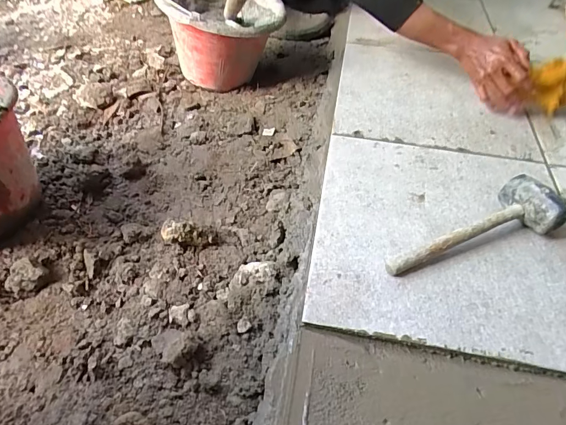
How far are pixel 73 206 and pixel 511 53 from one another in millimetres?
909

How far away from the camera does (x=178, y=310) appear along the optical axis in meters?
0.57

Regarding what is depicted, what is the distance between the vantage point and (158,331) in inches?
21.78

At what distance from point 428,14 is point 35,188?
860 mm

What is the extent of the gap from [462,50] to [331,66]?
1.035 feet

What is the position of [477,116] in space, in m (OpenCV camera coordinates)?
(0.420, -0.207, 0.837)

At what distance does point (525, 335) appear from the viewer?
500 mm

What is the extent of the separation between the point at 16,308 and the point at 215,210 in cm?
35.0

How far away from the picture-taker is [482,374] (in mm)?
477

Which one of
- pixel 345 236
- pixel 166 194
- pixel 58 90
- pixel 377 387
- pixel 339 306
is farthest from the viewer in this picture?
pixel 58 90

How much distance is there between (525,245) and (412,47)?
1.876 ft

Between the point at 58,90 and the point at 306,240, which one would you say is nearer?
the point at 306,240

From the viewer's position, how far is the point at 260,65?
44.09 inches

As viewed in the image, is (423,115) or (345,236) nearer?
(345,236)

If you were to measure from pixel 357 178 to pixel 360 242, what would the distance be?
0.14 meters

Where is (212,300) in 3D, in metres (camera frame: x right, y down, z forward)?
(-0.107, 0.132, 0.572)

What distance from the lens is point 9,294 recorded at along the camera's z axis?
0.60 metres

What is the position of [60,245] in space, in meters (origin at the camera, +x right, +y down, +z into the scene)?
(-0.377, 0.055, 0.638)

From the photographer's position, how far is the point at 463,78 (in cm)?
89.9

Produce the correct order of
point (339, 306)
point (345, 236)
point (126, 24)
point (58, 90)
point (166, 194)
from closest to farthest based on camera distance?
1. point (339, 306)
2. point (345, 236)
3. point (166, 194)
4. point (58, 90)
5. point (126, 24)

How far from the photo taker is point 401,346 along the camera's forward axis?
0.49 metres

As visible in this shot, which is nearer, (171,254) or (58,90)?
(171,254)

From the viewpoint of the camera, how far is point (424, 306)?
521 mm
